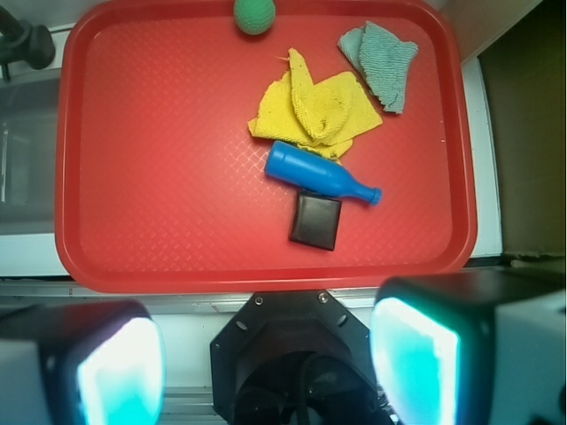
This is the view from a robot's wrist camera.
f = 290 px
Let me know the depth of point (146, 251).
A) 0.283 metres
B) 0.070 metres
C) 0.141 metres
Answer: A)
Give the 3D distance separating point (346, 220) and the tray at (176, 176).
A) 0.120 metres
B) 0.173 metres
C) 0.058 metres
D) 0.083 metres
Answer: B)
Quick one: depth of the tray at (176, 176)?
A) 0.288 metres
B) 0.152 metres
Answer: A)
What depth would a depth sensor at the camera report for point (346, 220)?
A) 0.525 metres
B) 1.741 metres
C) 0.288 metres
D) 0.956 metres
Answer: C)
